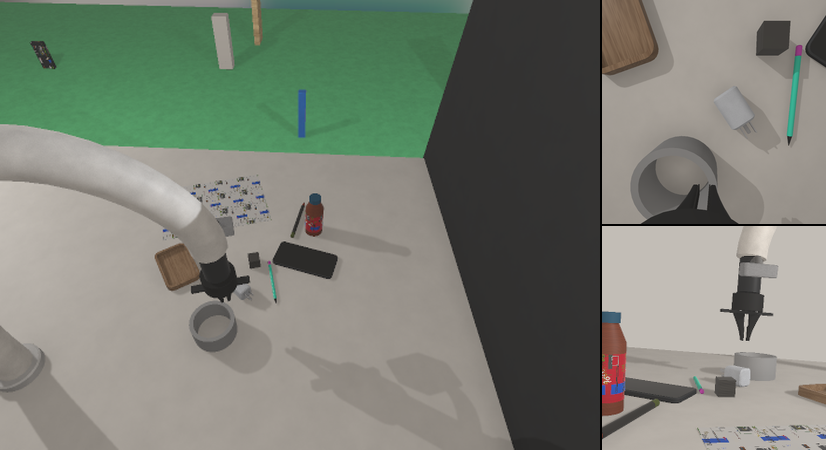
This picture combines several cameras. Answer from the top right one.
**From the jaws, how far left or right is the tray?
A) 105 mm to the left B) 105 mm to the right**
A

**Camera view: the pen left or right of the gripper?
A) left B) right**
B

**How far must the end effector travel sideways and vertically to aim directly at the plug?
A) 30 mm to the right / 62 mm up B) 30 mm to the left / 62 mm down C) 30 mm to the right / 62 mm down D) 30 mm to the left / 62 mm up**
A

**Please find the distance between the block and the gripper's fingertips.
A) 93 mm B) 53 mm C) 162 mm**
C

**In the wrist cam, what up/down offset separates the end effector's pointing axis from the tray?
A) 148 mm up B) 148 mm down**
A

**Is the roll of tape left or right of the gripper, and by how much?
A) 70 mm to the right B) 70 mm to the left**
B

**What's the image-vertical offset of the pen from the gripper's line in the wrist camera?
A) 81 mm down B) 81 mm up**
B

